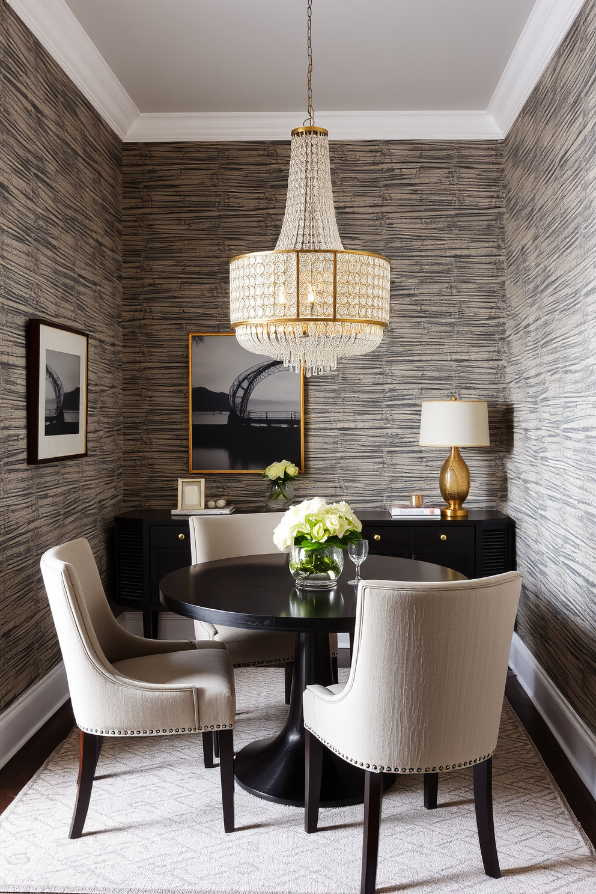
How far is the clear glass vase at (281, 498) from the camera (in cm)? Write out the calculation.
Edges: (285, 483), (285, 510)
True size ≈ 15.7 cm
Size in pixels = 510 - 483 = 27 px
Focal length ≈ 720 px
Depth = focal length × true size / size in pixels = 720 × 15.7 / 27 = 418.7 cm
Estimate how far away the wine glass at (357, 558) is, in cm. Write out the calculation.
Edges: (358, 540), (357, 584)
True size ≈ 15.0 cm
Size in pixels = √((358 - 357)² + (584 - 540)²) = 44 px
Depth = focal length × true size / size in pixels = 720 × 15.0 / 44 = 245.5 cm
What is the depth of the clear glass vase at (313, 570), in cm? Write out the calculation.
Edges: (288, 565), (343, 565)
True size ≈ 18.8 cm
Size in pixels = 343 - 288 = 55 px
Depth = focal length × true size / size in pixels = 720 × 18.8 / 55 = 246.1 cm
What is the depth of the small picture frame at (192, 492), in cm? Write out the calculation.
Edges: (191, 478), (191, 510)
True size ≈ 18.1 cm
Size in pixels = 510 - 478 = 32 px
Depth = focal length × true size / size in pixels = 720 × 18.1 / 32 = 407.3 cm
